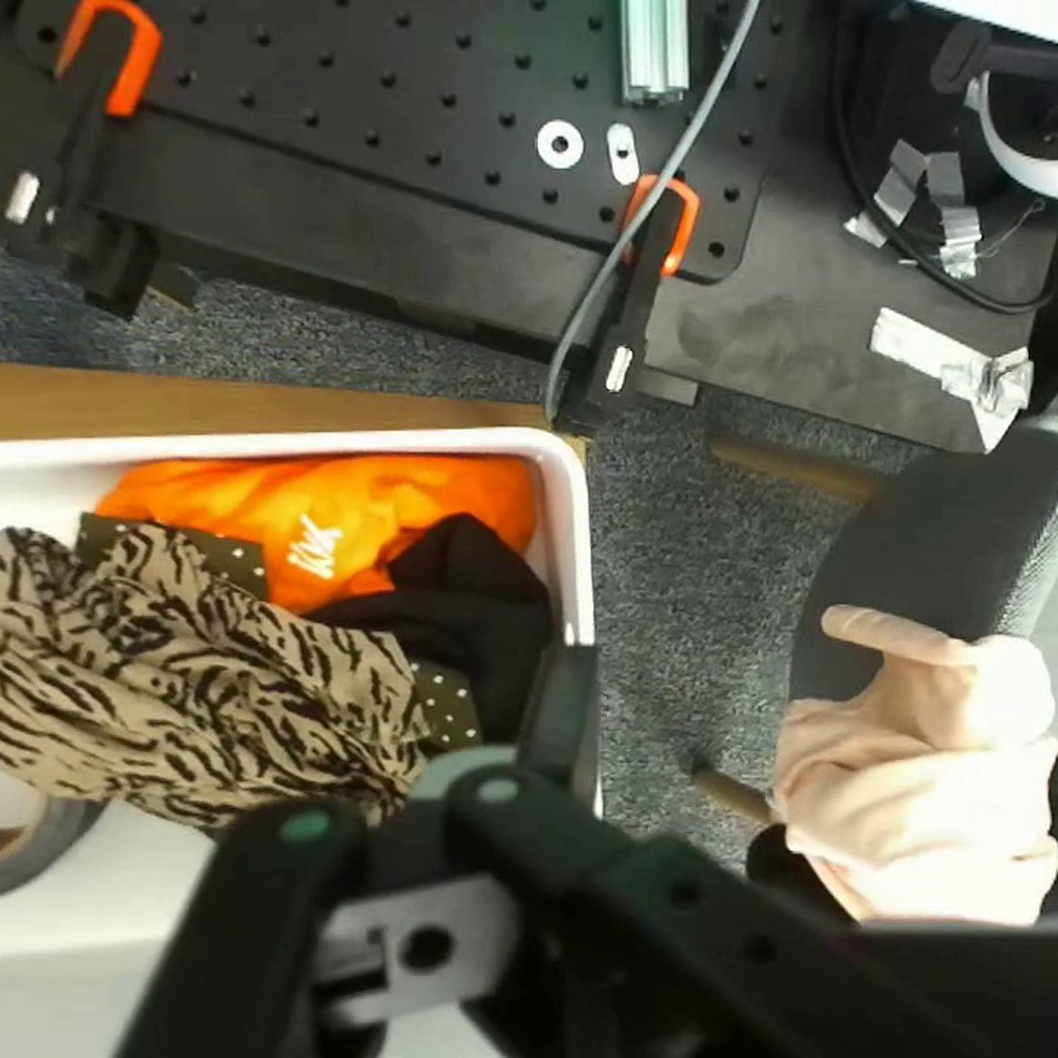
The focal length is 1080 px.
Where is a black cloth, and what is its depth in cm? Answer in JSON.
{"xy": [465, 612], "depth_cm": 54.6}
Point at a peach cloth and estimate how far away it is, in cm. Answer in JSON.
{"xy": [914, 766], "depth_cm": 50.9}
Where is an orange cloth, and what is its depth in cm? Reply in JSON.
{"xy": [334, 512], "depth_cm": 55.2}
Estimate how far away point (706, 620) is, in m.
1.334
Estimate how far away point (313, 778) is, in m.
0.532
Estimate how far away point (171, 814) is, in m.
0.539
